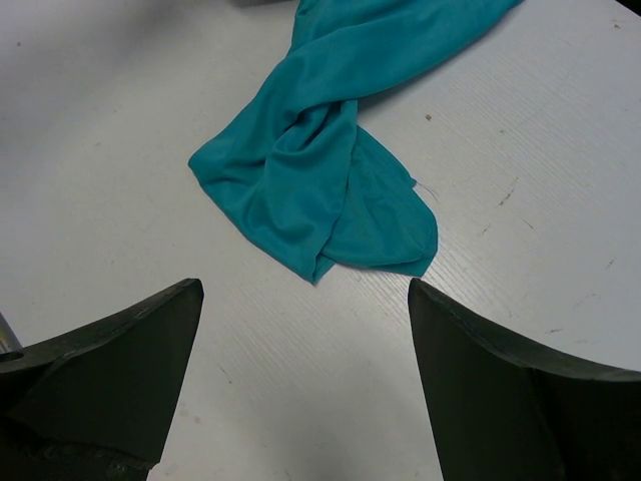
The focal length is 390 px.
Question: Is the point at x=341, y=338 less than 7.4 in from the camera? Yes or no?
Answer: no

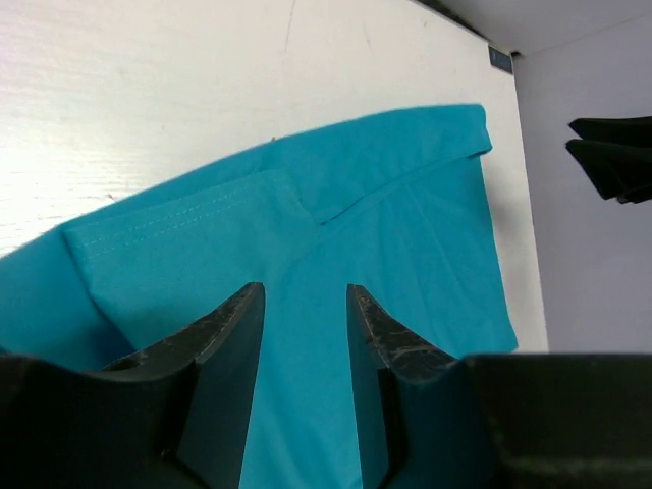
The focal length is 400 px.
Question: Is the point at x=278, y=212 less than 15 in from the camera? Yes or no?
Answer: yes

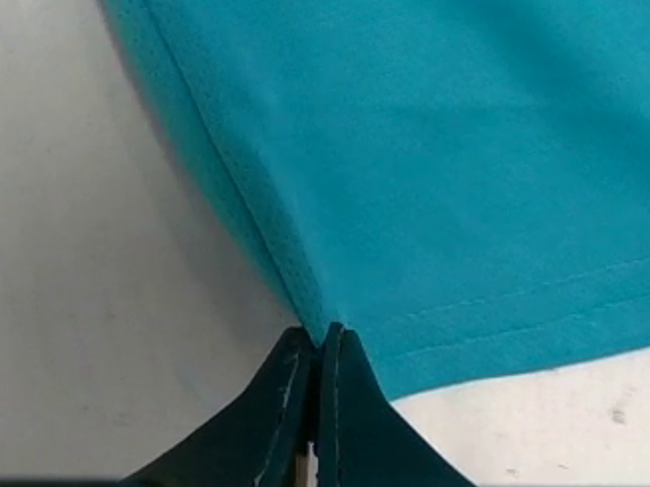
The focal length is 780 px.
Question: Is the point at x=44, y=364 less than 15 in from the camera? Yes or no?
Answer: yes

